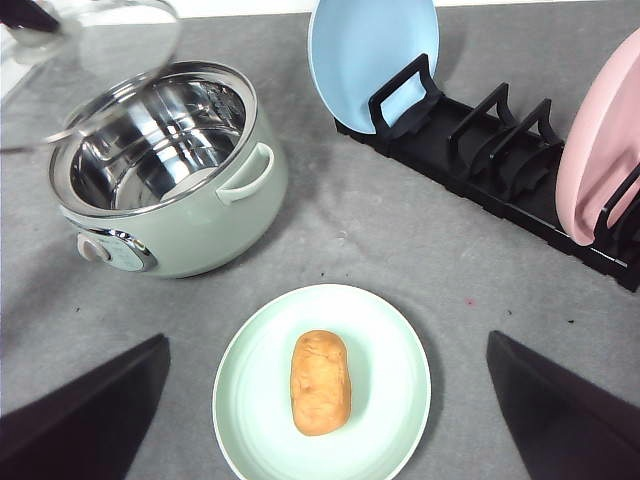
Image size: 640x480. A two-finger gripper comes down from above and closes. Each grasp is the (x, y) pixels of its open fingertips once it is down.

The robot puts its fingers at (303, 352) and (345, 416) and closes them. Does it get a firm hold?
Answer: No

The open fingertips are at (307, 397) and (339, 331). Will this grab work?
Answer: No

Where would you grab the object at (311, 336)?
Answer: [[285, 386], [362, 379]]

